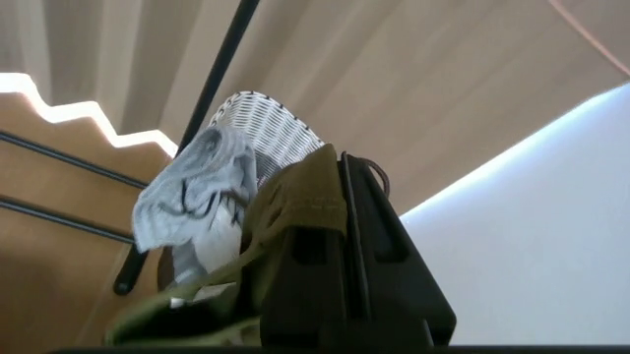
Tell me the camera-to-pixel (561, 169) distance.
Approximately 740 mm.
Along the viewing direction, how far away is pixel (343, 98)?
Approximately 865 mm.
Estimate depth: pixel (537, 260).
Approximately 739 mm.
